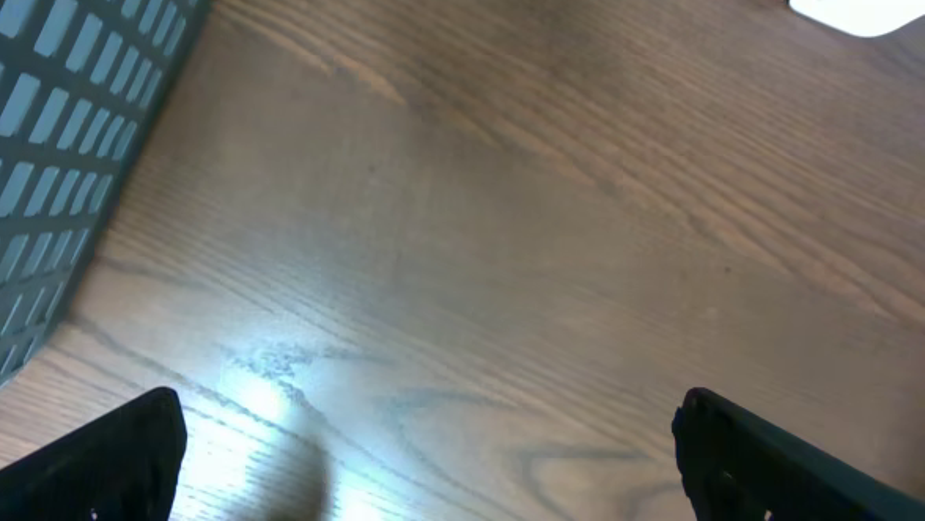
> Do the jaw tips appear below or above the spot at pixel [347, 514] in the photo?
In the photo, the jaw tips are above the spot at pixel [347, 514].
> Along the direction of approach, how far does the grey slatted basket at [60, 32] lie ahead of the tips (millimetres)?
It's 158 millimetres.
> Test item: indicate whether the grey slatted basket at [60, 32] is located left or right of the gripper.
I'm going with left.
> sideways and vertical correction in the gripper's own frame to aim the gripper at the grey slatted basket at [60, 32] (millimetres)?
Move 153 millimetres left and 57 millimetres up.
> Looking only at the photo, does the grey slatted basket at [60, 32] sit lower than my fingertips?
No.
